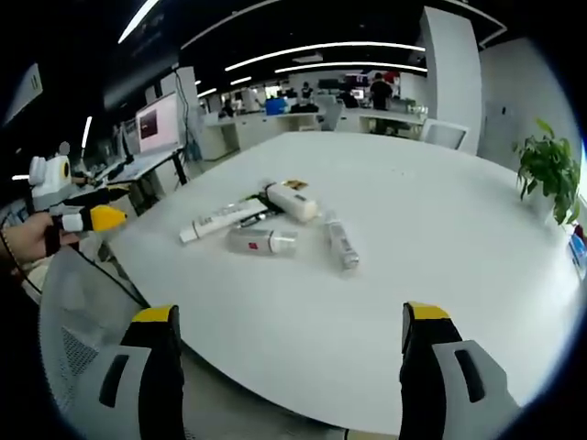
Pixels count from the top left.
(1) What depth would a depth sensor at the camera report for the spot at column 135, row 223? (Unit: metres)
Solution: 0.481
(2) The spot at column 264, row 95 vs the spot at column 419, row 236: is the first one farther from the camera? Yes or no?
Solution: yes
(3) Now find how far the spot at column 135, row 223 is from the spot at column 419, row 236. (Unit: metres)
Solution: 0.756
(4) camera to the spot at column 277, row 72 distance pls
(Unit: metres)
Solution: 4.436
(5) is the spot at column 223, row 234 more distant from the lens than the spot at column 280, row 255
Yes or no?
Solution: yes
(6) distance from camera to the spot at column 228, row 225? (Unit: metres)
Solution: 0.395
